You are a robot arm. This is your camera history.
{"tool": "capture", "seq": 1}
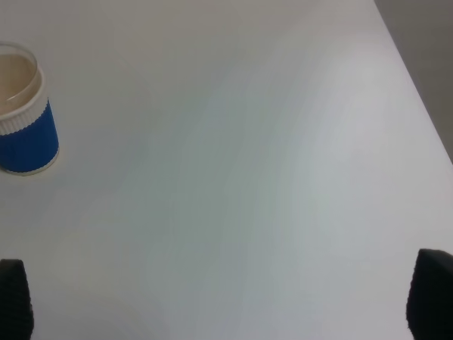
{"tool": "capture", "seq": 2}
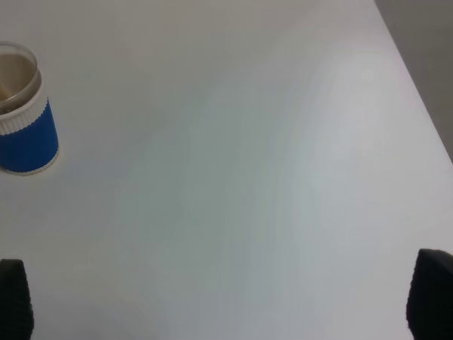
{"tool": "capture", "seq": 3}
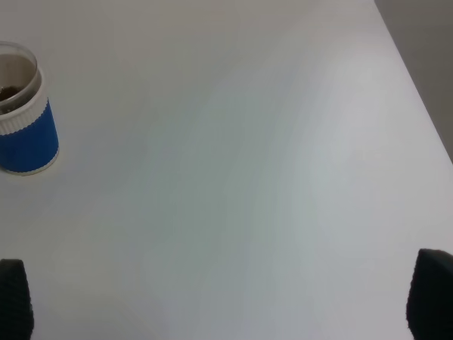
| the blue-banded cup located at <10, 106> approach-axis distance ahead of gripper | 243 mm |
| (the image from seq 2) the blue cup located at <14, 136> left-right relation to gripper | left |
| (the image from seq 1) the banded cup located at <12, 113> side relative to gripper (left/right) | left |
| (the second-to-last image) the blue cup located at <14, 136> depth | 365 mm |
